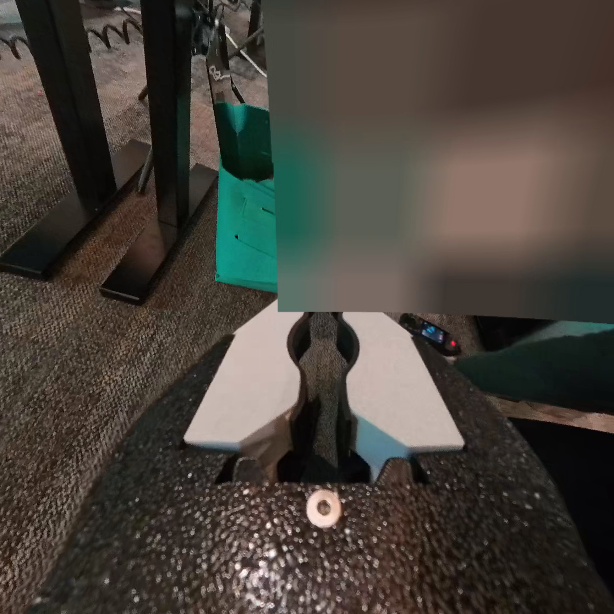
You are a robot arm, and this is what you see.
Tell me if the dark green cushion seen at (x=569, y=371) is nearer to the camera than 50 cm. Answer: Yes.
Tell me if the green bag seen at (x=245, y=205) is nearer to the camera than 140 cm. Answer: Yes.
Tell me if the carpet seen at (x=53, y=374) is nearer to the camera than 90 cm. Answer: Yes.
